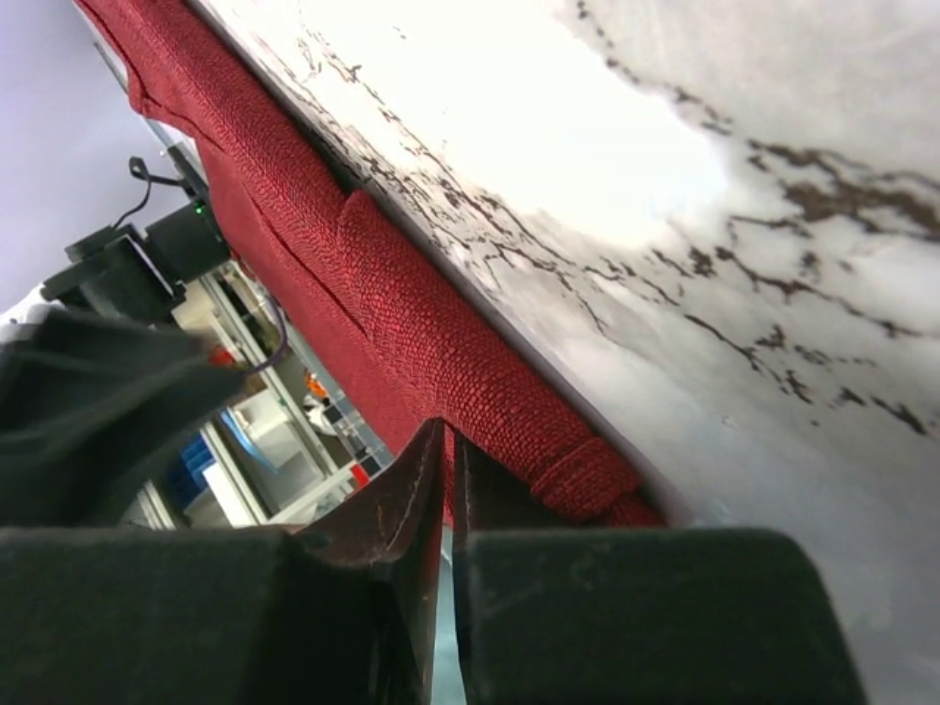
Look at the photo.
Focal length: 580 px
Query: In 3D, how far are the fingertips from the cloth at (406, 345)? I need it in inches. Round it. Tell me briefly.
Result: Around 2 in, I'd say.
